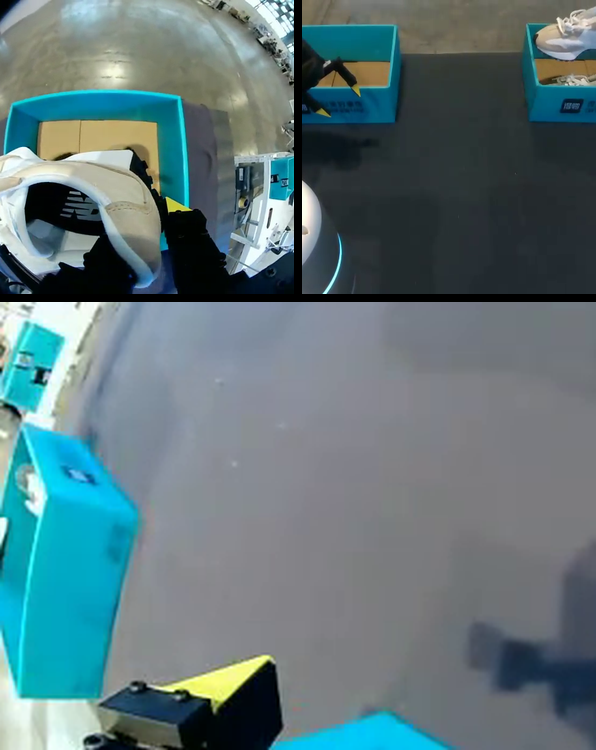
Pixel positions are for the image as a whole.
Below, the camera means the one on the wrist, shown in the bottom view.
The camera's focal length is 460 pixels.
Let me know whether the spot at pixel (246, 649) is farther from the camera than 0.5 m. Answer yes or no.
no
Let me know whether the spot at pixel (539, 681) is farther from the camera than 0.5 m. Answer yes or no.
no
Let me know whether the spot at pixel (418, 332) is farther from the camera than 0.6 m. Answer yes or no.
no
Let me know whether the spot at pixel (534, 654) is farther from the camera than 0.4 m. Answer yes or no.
no
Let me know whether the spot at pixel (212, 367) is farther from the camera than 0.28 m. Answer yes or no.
yes
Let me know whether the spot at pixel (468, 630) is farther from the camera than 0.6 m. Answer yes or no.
no
